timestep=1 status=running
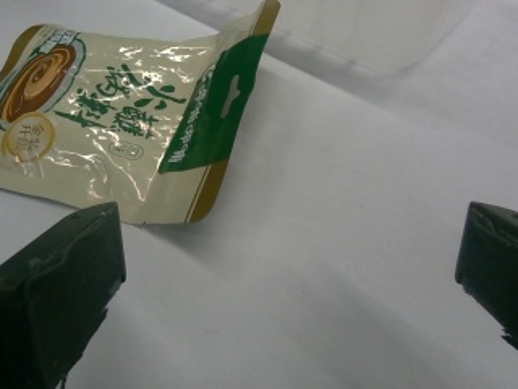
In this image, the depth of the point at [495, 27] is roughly 8.7 inches.
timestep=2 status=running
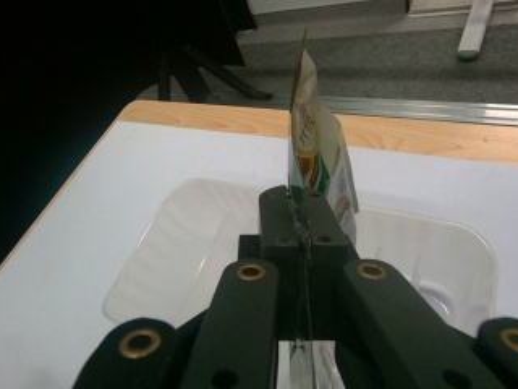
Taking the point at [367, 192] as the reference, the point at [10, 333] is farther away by 2.1 inches.
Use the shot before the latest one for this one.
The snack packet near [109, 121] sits 7.1 inches from the camera.
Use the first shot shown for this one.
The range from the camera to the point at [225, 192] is 6.5 inches.
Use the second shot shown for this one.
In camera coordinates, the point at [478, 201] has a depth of 11.7 inches.
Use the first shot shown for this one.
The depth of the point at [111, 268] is 3.2 inches.
